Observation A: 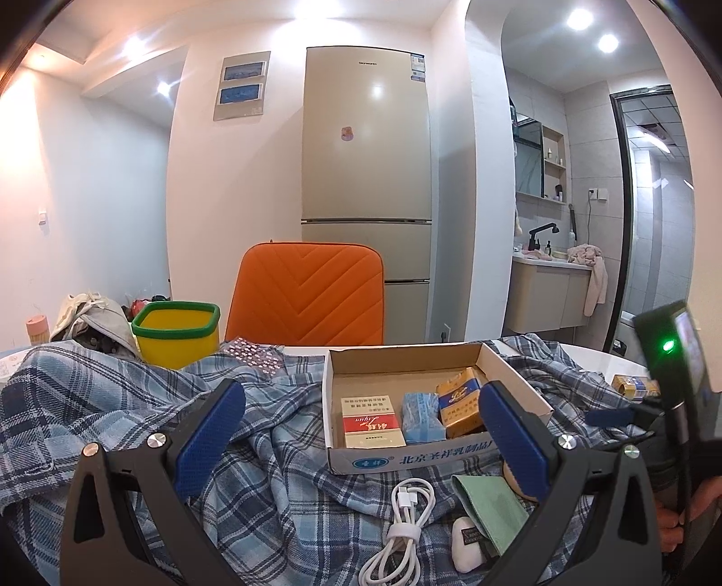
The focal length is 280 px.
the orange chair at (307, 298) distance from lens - 56cm
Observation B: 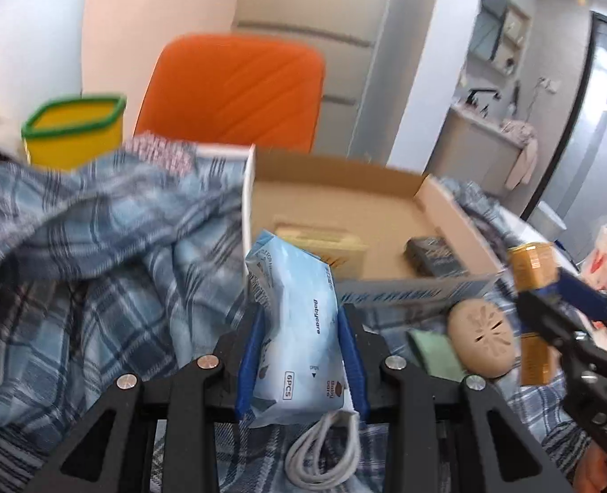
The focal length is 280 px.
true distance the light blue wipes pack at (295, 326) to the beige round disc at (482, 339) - 18cm
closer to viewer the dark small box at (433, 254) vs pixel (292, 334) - pixel (292, 334)
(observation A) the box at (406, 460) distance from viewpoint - 22cm
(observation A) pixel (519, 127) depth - 143cm
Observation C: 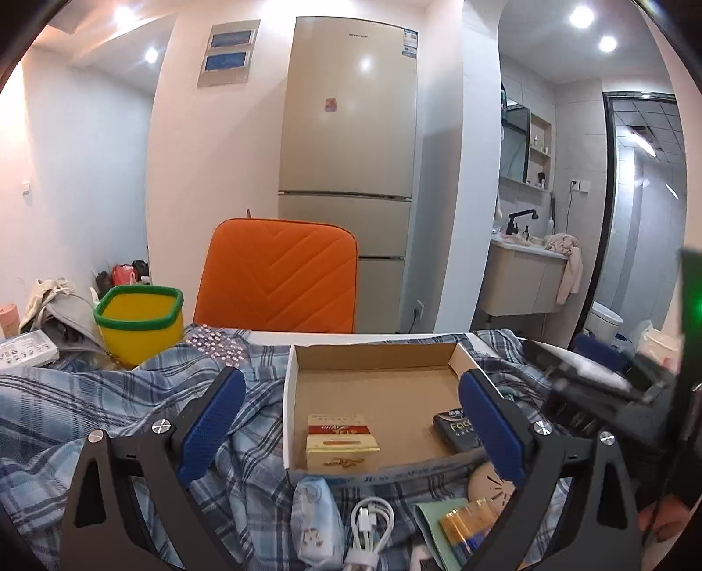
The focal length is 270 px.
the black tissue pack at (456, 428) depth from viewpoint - 24cm
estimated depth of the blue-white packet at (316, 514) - 14cm
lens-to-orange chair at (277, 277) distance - 51cm
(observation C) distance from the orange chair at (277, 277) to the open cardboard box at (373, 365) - 26cm
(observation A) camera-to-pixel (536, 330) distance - 138cm
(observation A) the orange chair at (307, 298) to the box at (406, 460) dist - 41cm
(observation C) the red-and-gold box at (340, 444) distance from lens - 19cm
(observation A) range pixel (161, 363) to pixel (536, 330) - 169cm
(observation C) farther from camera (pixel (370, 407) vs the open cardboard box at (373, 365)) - the open cardboard box at (373, 365)
